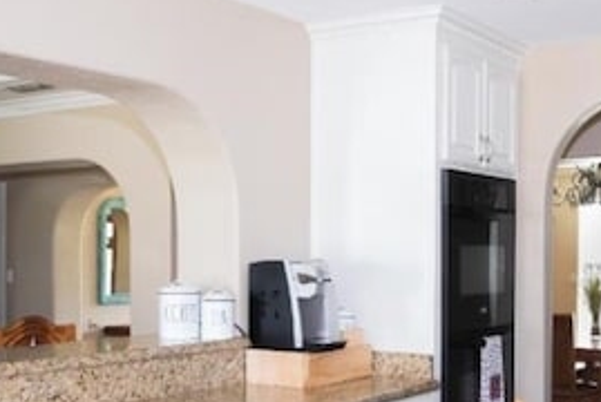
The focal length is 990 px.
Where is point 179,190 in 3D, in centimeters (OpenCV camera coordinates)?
(-46, -3, 388)

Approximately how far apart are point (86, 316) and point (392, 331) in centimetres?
613

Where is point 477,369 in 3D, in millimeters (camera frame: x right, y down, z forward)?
(740, 707, 4051)

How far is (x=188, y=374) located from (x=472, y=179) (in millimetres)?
1422

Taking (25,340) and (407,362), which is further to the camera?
(25,340)

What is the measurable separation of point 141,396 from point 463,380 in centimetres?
138

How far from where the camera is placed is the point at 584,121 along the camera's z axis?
4.37 meters

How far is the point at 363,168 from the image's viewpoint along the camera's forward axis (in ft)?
13.2

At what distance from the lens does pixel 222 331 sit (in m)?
3.61

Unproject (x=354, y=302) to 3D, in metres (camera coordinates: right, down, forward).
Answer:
(0.22, 0.42, 4.02)

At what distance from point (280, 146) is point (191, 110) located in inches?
20.5

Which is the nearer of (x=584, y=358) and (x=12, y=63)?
(x=12, y=63)

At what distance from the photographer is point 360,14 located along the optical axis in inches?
154

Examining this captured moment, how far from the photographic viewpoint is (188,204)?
3.86 m

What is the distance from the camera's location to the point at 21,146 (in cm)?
641

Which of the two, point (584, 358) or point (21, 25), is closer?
point (21, 25)

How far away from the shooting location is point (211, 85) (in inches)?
143

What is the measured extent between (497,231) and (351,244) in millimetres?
670

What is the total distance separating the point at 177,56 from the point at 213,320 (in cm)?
94

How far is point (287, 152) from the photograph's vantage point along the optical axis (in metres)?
4.01

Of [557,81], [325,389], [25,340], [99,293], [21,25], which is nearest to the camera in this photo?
[21,25]

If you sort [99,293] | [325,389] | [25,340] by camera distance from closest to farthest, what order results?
[325,389]
[25,340]
[99,293]

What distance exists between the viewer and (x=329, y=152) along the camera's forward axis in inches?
162
